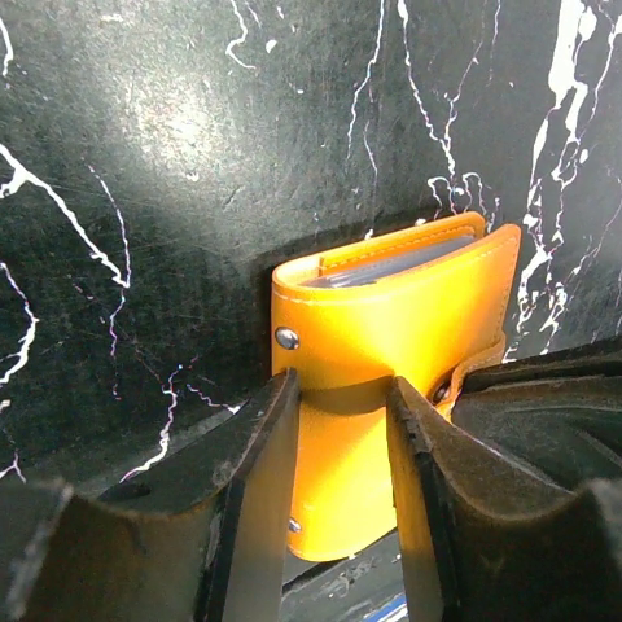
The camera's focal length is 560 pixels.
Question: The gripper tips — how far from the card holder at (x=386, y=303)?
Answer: It measures 1.1 inches.

